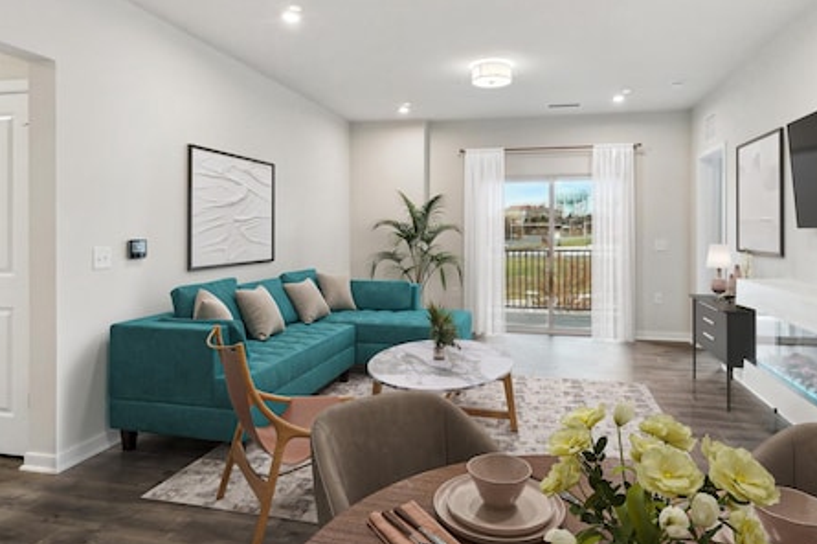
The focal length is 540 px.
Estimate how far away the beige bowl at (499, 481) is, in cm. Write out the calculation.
Edges: (466, 471), (531, 471)
Real span ≈ 12.7 cm
Span in pixels = 531 − 466 = 65 px
Distance from the camera = focal length × real span / span in pixels = 540 × 12.7 / 65 = 105.5 cm
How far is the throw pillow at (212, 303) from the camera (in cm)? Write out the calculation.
Edges: (192, 316), (233, 316)
Real span ≈ 25.3 cm
Span in pixels = 233 − 192 = 41 px
Distance from the camera = focal length × real span / span in pixels = 540 × 25.3 / 41 = 333.2 cm
